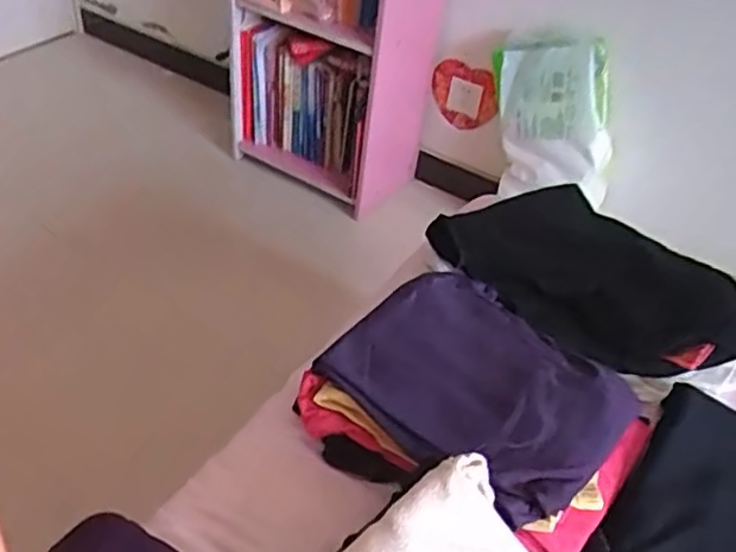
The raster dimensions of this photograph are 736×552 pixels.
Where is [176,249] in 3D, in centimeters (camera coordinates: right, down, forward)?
(-54.1, -7.4, 194.4)

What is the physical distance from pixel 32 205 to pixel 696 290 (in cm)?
194.5

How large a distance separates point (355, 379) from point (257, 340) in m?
1.326

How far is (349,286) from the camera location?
1.740m

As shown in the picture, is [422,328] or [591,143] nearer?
[422,328]

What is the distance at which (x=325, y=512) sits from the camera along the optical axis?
57.4 centimetres

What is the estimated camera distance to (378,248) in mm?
1744

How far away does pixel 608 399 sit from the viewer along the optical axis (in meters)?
0.619

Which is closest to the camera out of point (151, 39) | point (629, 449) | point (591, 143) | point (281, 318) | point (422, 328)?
point (629, 449)

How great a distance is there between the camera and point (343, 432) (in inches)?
23.40

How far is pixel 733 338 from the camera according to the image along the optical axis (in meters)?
0.722

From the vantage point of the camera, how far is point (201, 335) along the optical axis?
1925 mm

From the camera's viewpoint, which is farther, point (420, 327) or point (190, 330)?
point (190, 330)

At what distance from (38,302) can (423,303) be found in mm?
1651

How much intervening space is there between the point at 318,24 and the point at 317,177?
0.417m

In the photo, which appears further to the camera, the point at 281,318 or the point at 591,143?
the point at 281,318

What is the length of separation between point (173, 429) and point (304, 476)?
4.798 feet

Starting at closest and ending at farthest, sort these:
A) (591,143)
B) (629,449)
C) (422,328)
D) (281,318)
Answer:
(629,449) < (422,328) < (591,143) < (281,318)

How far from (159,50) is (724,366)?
215.3 cm

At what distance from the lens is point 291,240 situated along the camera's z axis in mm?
1811

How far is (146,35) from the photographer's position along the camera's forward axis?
7.872 ft

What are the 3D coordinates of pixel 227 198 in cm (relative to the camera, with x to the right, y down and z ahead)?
(-39.9, -21.8, 196.0)

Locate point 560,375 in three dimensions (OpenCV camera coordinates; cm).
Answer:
(17.5, 9.1, 63.8)
